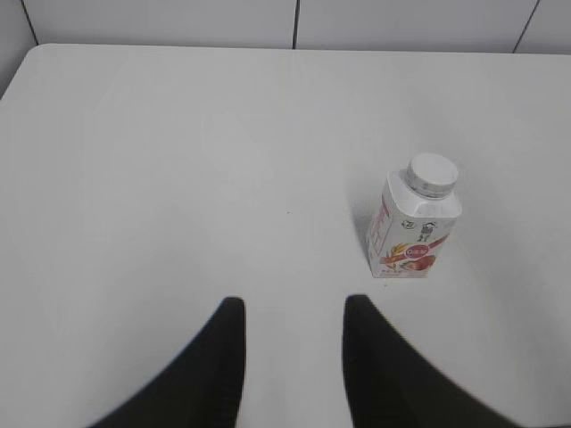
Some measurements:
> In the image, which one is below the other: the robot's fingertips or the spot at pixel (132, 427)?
The spot at pixel (132, 427).
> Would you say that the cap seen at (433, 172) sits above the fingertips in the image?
Yes.
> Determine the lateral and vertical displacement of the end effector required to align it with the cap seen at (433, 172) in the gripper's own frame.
10.8 cm to the right and 2.5 cm down.
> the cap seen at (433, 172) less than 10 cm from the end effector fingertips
No.
